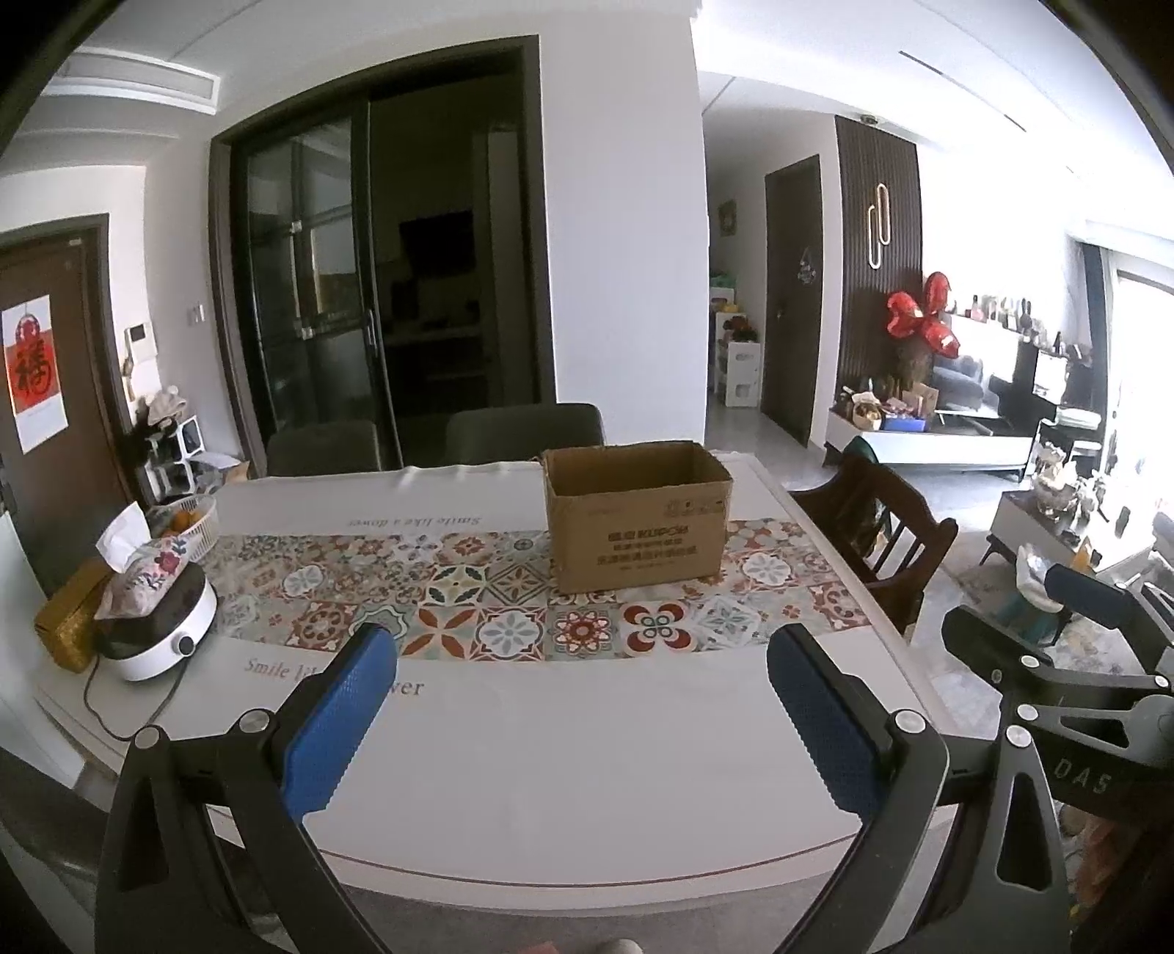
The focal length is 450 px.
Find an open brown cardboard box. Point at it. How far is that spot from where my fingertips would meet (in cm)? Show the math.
Where the fingertips would meet: at (580, 616), depth ~ 13.1 cm
Open brown cardboard box: at (637, 514), depth ~ 54.0 cm
Forward = object depth - fingertip depth = 54.0 - 13.1 = 40.9 cm
Right of the fingertips ~ 6.7 cm
Down from the fingertips ~ -1.6 cm
Distance = sqrt(forward**2 + right**2 + down**2) = sqrt(40.9**2 + 6.7**2 + (-1.6)**2) = 41.5 cm
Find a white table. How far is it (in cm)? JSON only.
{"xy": [558, 740], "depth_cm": 39.1}
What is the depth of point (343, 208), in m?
1.382
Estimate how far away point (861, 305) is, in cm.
216.0
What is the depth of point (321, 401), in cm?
178.0
